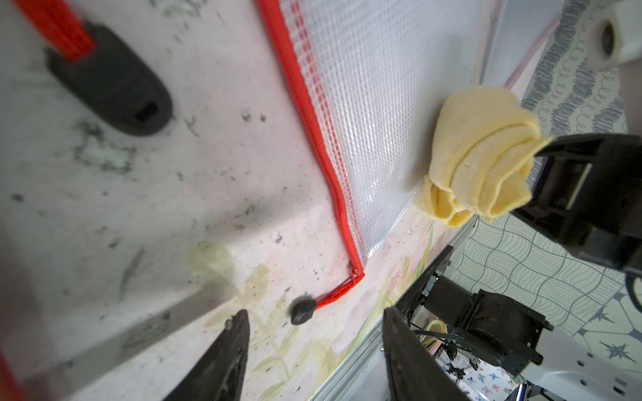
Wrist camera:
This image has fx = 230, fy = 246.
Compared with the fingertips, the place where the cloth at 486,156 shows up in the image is higher.
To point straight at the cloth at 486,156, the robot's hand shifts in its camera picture up.
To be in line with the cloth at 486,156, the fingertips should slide 4 inches right.
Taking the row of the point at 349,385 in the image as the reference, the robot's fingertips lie above it.
